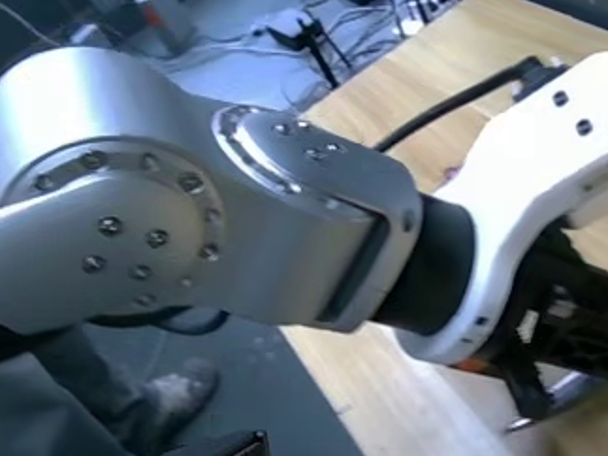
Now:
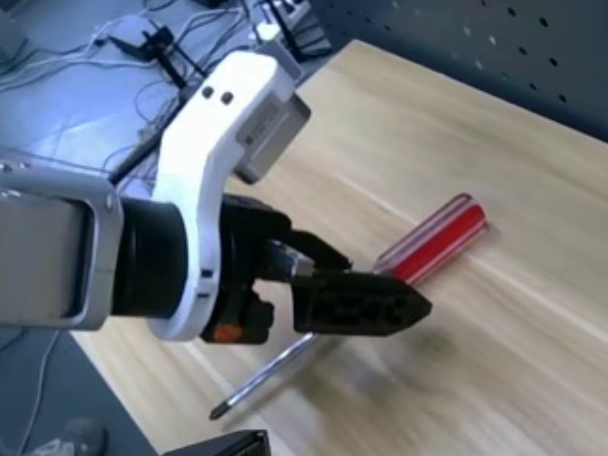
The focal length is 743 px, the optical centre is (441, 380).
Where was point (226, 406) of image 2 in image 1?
hidden
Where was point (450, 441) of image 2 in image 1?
hidden
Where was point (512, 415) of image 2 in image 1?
hidden
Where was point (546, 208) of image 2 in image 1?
out of view
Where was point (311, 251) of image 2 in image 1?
moved
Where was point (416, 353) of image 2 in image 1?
hidden
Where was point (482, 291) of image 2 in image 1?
hidden
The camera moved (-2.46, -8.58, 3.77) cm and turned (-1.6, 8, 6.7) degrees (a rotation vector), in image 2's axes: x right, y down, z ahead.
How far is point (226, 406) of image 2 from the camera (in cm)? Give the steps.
In image 1: hidden, so can't triangulate
Depth ~ 39.6 cm
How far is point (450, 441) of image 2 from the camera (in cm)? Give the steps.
In image 1: hidden, so can't triangulate
Depth ~ 34.8 cm
